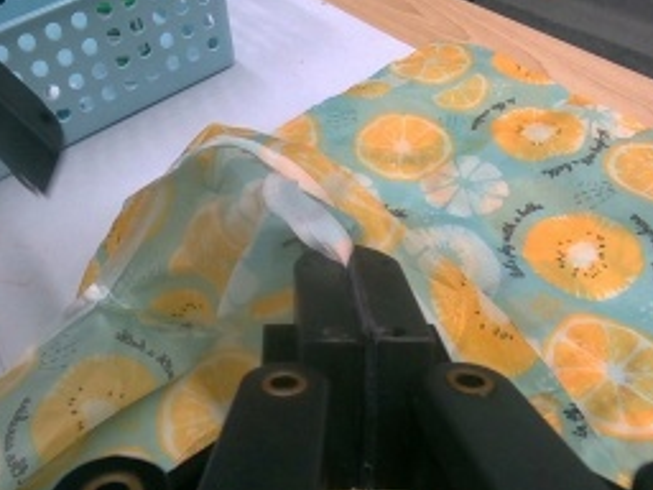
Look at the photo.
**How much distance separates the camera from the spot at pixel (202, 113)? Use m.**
0.345

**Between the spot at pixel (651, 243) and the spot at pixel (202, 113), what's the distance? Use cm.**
25.2

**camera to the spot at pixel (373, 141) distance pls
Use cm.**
30.4

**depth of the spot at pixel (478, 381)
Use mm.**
73

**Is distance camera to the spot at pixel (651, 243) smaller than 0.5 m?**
yes

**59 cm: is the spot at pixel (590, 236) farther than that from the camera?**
no

